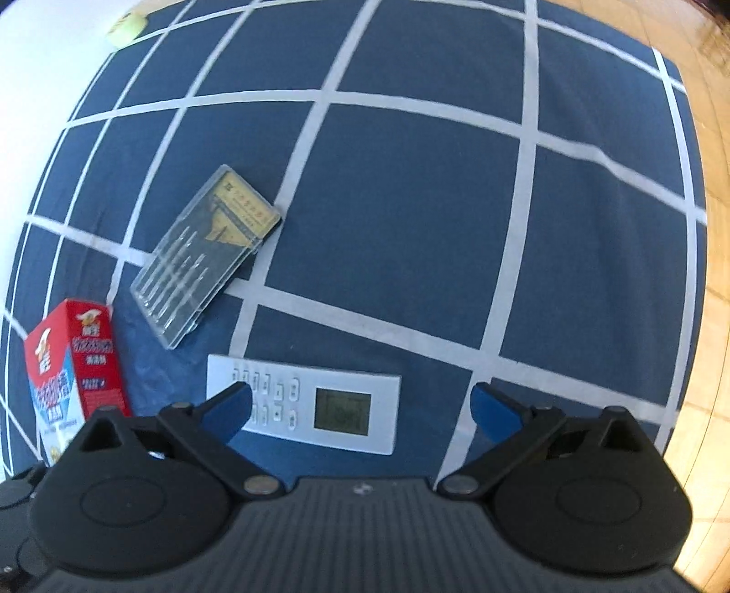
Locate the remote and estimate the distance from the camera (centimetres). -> <305, 403>, 18.0 cm
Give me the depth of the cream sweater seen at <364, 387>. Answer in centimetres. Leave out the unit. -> Not visible
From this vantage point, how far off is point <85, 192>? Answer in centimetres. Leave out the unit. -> 27.7
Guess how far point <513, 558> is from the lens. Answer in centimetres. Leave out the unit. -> 3.6
